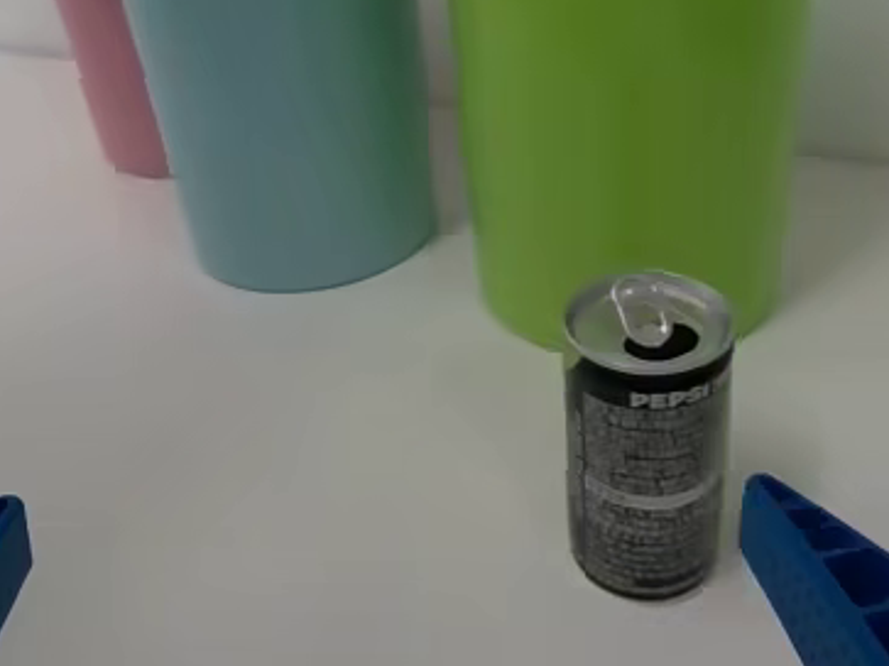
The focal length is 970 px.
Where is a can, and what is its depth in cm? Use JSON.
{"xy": [645, 437], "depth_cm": 28.8}
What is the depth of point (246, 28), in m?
0.452
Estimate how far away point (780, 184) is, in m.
0.416
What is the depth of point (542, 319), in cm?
44.4
